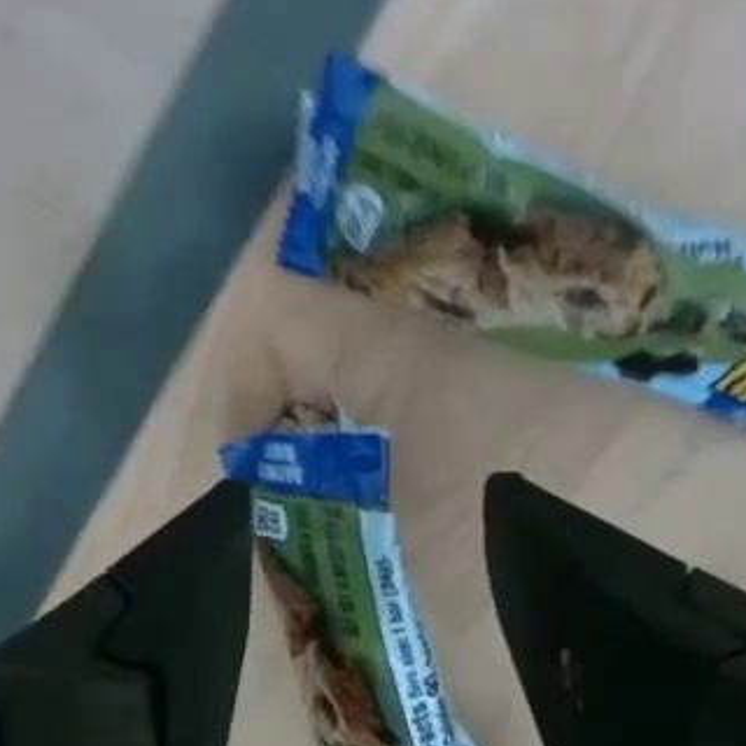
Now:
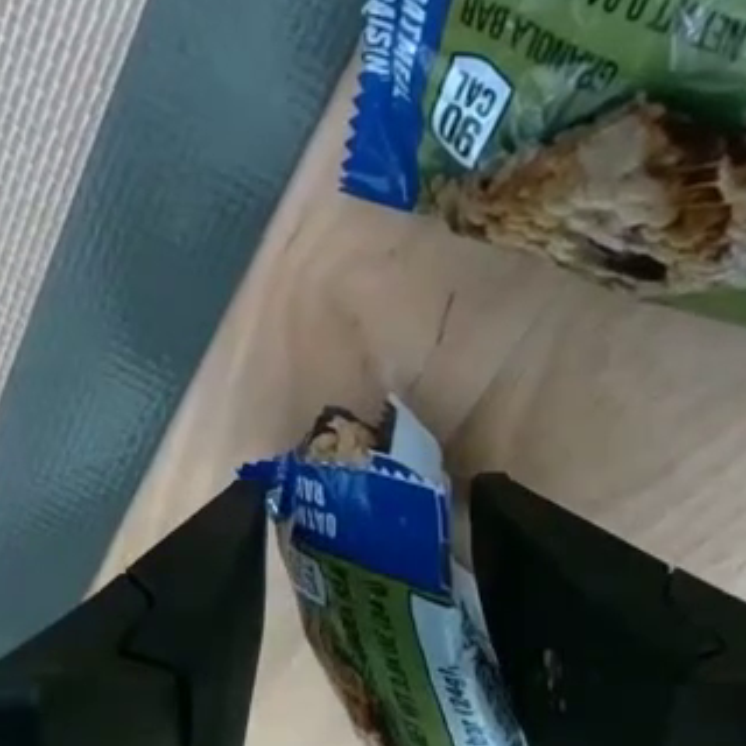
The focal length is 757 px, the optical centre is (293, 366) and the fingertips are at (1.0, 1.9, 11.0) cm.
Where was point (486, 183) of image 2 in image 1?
[371, 260]
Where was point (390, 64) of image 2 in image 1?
[313, 187]
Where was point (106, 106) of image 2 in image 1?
[113, 199]
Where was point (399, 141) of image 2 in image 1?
[316, 233]
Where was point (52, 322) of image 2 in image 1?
[54, 352]
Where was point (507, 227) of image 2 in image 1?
[384, 286]
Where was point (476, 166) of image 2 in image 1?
[365, 250]
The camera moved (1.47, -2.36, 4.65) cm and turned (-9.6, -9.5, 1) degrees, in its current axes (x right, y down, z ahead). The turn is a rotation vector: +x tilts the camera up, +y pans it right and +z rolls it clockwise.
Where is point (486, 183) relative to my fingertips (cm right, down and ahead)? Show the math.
In image 1: (371, 260)
Lens distortion: small
Corrected for the turn = (371, 260) rotated by (9.6, 9.5, -1) degrees = (504, 118)
Shift in y = 118 − 183 = -65 px
Pixels from centre = 118 − 366 = -248 px
Depth = (focal length × move down − pixels from centre × move ahead) / shift = (757 × (-2.36) − (-248) × 4.65) / (-65) = (-1786.52 − (-1153.2)) / (-65) = -633.32 / (-65) = 9.7 cm
Right of the camera = (x − centre x) × depth / focal length = (486 − 293) × 9.7 / 757 = 2.5 cm
Down from the camera = (y − centre y) × depth / focal length = (183 − 366) × 9.7 / 757 = -2.3 cm
Offset = (right, down, depth) − fingertips = (2.5, -2.3, 9.7) − (1.0, 1.9, 11.0) = (1.5, -4.2, -1.3) cm
Is that point where the fingertips would close? no
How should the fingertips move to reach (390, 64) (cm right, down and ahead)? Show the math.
In image 1: (313, 187)
Lens distortion: small
Corrected for the turn = (313, 187) rotated by (9.6, 9.5, -1) degrees = (441, 40)
Shift in x = 441 − 390 = 51 px
Pixels from centre = 441 − 293 = 148 px
Depth = (focal length × move right − pixels from centre × move ahead) / shift = (757 × 1.47 − 148 × 4.65) / 51 = (1112.79 − 688.2) / 51 = 424.59 / 51 = 8.3 cm
Right of the camera = (x − centre x) × depth / focal length = (390 − 293) × 8.3 / 757 = 1.1 cm
Down from the camera = (y − centre y) × depth / focal length = (64 − 366) × 8.3 / 757 = -3.3 cm
Offset = (right, down, depth) − fingertips = (1.1, -3.3, 8.3) − (1.0, 1.9, 11.0) = (0.1, -5.2, -2.7) cm
Is that point where the fingertips would close? no
